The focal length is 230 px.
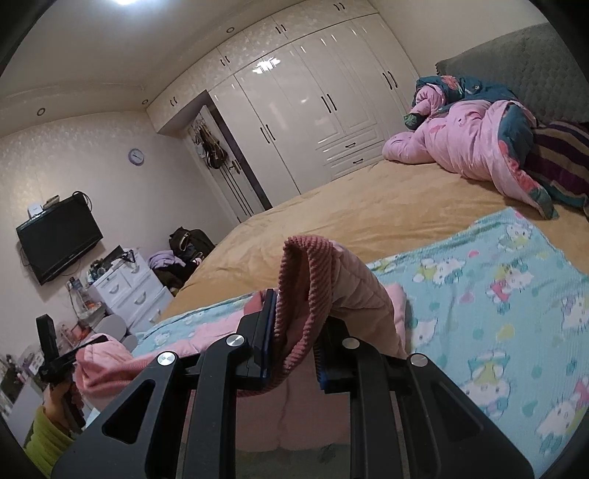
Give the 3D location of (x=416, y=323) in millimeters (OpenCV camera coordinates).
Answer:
(222, 146, 344)

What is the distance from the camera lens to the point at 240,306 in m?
0.689

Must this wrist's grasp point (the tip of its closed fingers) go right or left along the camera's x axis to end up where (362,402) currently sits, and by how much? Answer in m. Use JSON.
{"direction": "right", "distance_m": 0.018}

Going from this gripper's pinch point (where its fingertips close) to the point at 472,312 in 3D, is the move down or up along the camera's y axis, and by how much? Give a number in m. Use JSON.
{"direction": "down", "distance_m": 0.085}

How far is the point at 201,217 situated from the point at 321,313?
328.6 centimetres

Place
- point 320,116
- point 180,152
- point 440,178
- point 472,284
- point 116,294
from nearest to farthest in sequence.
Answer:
point 472,284
point 440,178
point 116,294
point 320,116
point 180,152

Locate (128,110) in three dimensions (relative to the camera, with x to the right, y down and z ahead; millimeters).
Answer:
(-2282, -1821, 2101)

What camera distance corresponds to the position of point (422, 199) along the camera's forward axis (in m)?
0.732

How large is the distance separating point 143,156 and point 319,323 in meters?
3.143

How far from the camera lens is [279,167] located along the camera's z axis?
8.606ft

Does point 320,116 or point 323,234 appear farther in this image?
point 320,116

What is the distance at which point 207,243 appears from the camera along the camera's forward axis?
2415mm

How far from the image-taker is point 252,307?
578 millimetres

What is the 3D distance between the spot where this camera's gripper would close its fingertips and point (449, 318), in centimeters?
33.8

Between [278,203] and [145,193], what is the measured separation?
1.680 meters

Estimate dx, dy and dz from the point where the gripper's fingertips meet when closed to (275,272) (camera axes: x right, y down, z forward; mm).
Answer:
(-60, 71, 657)

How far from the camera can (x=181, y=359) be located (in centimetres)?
6.9

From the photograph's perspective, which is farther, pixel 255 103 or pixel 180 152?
pixel 180 152

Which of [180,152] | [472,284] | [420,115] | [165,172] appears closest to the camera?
[472,284]

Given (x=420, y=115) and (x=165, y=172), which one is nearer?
(x=420, y=115)

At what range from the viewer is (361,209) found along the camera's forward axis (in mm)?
933

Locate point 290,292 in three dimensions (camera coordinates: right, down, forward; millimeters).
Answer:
(-1, 20, 87)

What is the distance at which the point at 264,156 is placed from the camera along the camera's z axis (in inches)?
101.62

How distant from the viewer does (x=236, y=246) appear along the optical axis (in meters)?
1.369

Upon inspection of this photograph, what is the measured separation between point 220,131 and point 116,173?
58.05 inches

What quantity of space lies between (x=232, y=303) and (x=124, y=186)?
7.210ft

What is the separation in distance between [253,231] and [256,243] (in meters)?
0.267
